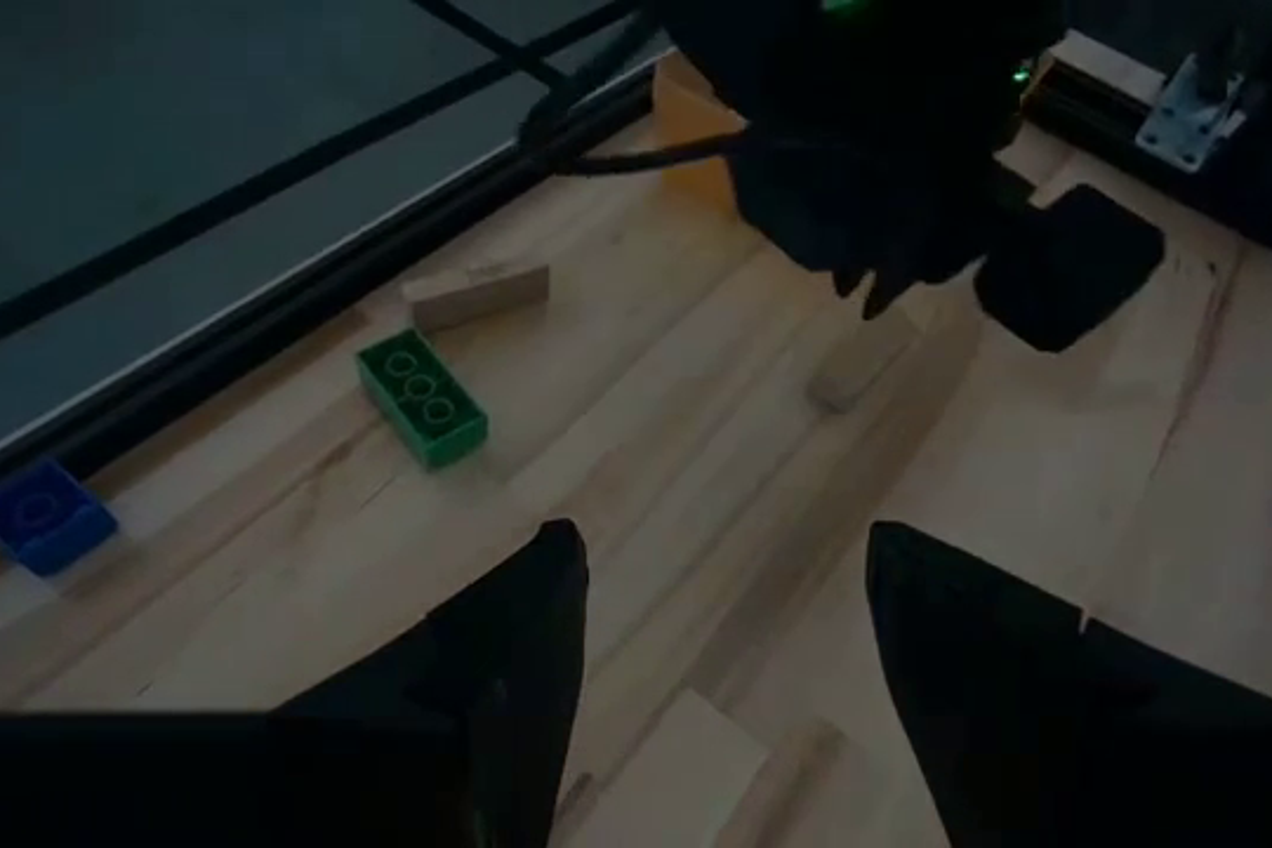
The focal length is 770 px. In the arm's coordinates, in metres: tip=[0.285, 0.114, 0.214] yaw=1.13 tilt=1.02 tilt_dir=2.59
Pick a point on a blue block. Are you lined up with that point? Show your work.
Blue block: pixel (45, 521)
Spot straight below the gripper: (590, 841)
Error right in the picture ≈ -0.216 m
Error up in the picture ≈ 0.097 m
Picture right, in the arm's axes = (cos(yaw), sin(yaw)) = (cos(1.13), sin(1.13)) = (0.427, 0.904)
Picture up, in the arm's axes = (-sin(yaw), cos(yaw)) = (-0.904, 0.427)
Move = error right · picture right + error up · picture up = -0.216 · (0.427, 0.904) + 0.097 · (-0.904, 0.427) = (-0.180, -0.154) m
Goal = tip + move = (0.285, 0.114) + (-0.180, -0.154) = (0.105, -0.040) m
Length of the move = √((-0.180)² + (-0.154)²) = 0.237 m
Lined up (within 0.02 m)? 0.237 ≥ 0.02, so no
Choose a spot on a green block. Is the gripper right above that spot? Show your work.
Green block: pixel (434, 413)
Spot straight below the gripper: (590, 841)
Error right in the picture ≈ -0.084 m
Error up in the picture ≈ 0.169 m
Picture right, in the arm's axes = (cos(yaw), sin(yaw)) = (cos(1.13), sin(1.13)) = (0.427, 0.904)
Picture up, in the arm's axes = (-sin(yaw), cos(yaw)) = (-0.904, 0.427)
Move = error right · picture right + error up · picture up = -0.084 · (0.427, 0.904) + 0.169 · (-0.904, 0.427) = (-0.189, -0.004) m
Goal = tip + move = (0.285, 0.114) + (-0.189, -0.004) = (0.096, 0.110) m
Length of the move = √((-0.189)² + (-0.004)²) = 0.189 m
Lined up (within 0.02 m)? 0.189 ≥ 0.02, so no
